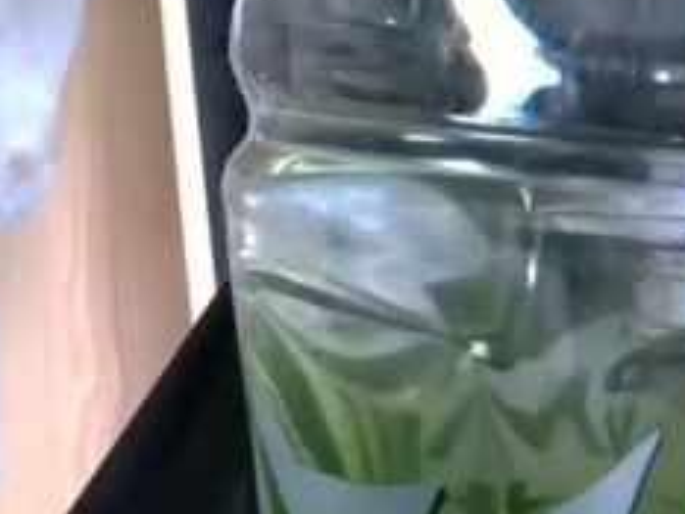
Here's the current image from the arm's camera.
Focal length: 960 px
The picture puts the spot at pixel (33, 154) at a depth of 23.5 inches.
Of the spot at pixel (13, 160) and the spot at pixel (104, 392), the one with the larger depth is the spot at pixel (104, 392).
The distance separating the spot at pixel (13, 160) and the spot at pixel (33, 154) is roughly 0.6 inches.
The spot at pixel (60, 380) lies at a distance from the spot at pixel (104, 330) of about 1.9 inches.
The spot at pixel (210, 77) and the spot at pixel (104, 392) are 9.9 inches apart.
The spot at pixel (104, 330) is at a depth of 30.1 inches.
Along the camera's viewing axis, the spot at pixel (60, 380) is 29.5 inches out.
